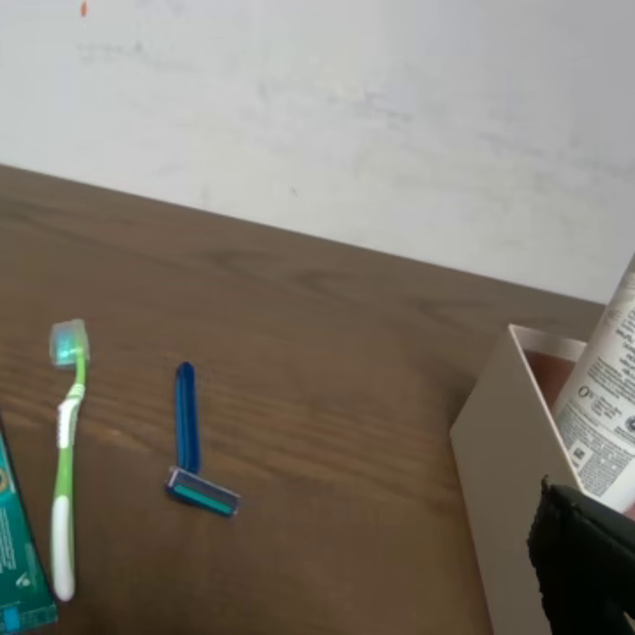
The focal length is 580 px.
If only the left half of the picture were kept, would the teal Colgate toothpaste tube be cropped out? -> no
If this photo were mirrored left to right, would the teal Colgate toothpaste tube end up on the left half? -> no
